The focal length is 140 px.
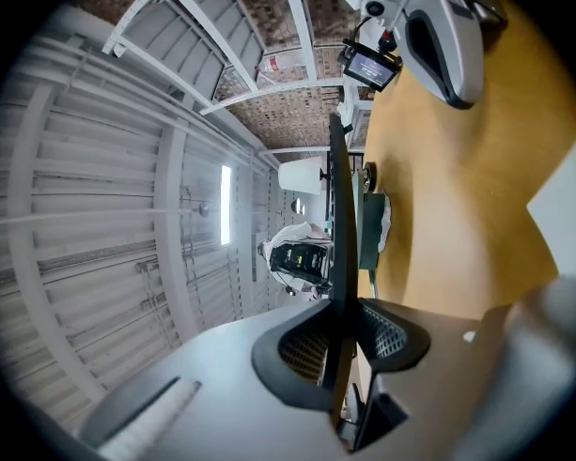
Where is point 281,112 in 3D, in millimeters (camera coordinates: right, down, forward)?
(-113, -1911, 1904)

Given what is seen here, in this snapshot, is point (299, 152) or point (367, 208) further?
point (299, 152)

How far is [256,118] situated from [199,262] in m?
2.575

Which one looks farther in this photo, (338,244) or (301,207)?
(301,207)

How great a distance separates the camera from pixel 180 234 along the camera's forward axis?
1.661 metres

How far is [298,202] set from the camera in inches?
145.16

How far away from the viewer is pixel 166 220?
4.272ft

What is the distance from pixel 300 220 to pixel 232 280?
223.8 cm

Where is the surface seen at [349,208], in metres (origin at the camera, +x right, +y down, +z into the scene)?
(0.053, -0.019, 0.116)

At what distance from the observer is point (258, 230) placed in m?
3.373

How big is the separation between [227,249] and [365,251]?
8.568ft

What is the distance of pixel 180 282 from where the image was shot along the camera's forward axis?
1.446 meters

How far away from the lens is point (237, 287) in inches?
112.86

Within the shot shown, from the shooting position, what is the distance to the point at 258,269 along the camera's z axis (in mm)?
3503

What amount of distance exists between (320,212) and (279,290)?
2528mm

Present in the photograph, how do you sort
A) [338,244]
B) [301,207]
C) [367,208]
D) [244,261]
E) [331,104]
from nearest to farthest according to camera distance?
[338,244] < [367,208] < [331,104] < [244,261] < [301,207]

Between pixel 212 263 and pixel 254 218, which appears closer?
pixel 212 263

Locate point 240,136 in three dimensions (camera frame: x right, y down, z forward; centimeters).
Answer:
(-98.9, -193.6, 254.3)

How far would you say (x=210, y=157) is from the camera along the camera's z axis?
2.055m

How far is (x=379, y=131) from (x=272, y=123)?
2.478 metres

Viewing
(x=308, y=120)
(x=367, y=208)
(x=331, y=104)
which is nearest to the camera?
(x=367, y=208)

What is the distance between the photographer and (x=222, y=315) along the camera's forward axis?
7.791ft

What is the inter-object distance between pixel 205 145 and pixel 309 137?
1.970 m
